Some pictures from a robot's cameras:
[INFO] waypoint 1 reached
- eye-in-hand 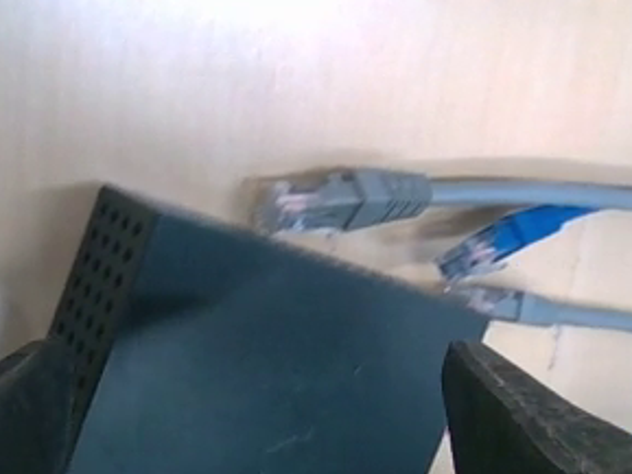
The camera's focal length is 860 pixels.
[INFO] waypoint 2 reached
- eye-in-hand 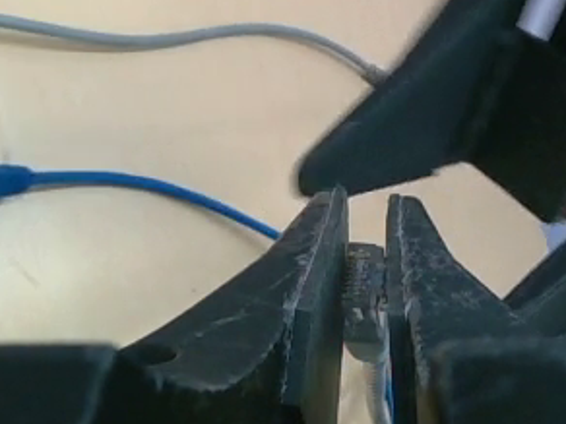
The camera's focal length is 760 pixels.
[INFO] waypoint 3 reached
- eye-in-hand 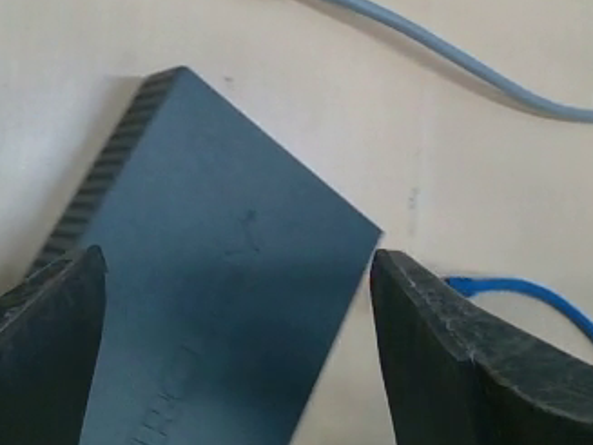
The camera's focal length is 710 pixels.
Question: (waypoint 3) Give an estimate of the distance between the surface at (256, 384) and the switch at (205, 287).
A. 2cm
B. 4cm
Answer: B.

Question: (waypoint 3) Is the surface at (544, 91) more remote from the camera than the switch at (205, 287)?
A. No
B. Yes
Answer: B.

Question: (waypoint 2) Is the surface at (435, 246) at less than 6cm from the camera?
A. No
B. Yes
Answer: A.

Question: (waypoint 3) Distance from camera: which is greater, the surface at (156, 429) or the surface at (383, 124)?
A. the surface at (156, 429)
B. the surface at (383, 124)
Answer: B.

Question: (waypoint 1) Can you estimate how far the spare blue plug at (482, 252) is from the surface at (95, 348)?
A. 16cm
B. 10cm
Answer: B.

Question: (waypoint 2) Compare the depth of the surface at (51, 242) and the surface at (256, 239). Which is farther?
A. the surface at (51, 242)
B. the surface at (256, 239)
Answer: B.

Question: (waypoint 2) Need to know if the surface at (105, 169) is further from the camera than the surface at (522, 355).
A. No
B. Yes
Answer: B.

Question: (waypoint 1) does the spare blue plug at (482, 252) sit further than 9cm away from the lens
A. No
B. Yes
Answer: B.

